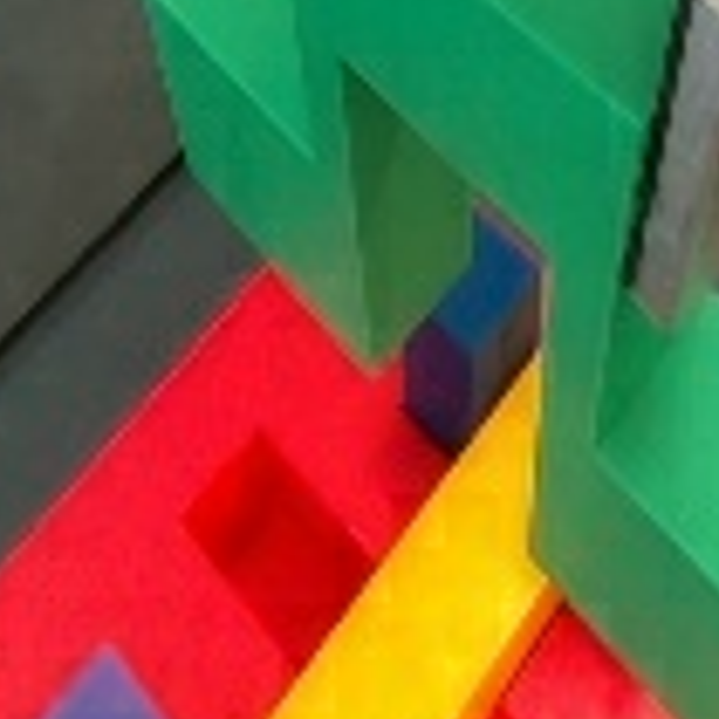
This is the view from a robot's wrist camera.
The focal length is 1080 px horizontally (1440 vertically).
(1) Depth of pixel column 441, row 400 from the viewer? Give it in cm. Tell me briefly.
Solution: It's about 32.1 centimetres away.
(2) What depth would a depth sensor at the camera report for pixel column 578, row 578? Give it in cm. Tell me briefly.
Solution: Somewhere near 20.3 centimetres.
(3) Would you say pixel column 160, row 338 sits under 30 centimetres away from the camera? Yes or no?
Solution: no
